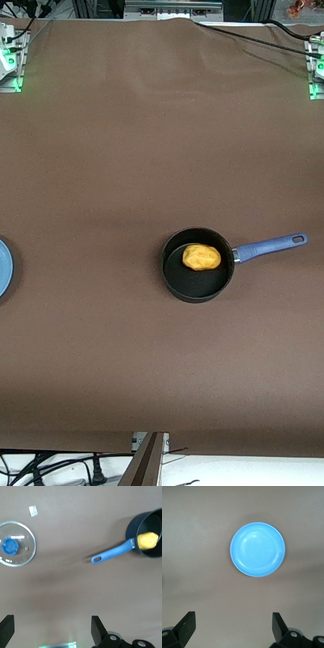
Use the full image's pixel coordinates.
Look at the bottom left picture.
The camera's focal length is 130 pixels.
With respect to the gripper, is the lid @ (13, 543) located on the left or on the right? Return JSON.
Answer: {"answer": "left"}
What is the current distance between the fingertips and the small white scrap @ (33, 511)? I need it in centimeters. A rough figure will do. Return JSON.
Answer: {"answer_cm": 42}
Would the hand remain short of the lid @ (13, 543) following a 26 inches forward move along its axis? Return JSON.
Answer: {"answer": false}
